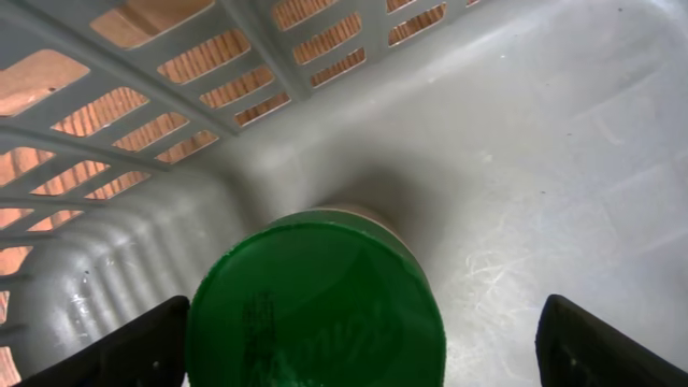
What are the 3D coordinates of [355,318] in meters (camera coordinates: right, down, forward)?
(0.002, 0.028, 0.078)

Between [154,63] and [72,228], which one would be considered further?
[72,228]

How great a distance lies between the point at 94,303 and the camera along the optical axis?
0.181 metres

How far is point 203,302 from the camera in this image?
0.081 m

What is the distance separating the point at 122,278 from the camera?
18.0cm

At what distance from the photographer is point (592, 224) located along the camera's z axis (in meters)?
0.161

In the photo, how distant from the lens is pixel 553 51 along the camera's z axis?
0.163 meters

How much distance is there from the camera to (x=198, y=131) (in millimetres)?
143

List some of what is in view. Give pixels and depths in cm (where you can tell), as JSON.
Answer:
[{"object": "grey plastic basket", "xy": [559, 128], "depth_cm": 16.3}, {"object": "dark green lid", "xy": [317, 306]}]

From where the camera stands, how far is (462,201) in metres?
0.166

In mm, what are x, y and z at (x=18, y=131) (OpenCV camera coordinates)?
(-91, -18, 96)

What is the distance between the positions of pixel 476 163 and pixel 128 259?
0.597 feet

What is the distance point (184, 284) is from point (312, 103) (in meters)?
0.112

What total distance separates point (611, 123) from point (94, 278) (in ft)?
0.876

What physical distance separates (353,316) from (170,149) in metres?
0.122

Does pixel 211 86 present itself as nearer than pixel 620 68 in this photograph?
Yes

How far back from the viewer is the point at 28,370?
0.170 meters
